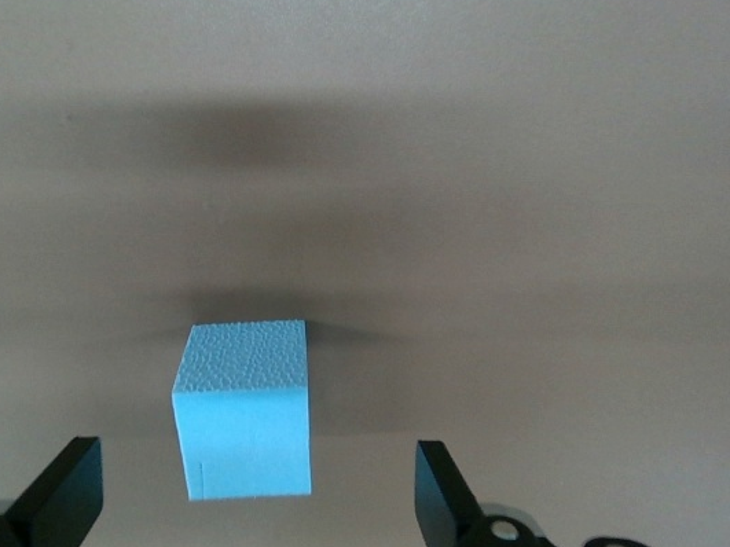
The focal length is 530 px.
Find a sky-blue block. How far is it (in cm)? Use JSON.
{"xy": [239, 397], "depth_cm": 22.9}
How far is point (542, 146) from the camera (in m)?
0.249
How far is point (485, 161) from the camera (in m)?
0.251
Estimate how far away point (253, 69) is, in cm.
23.4
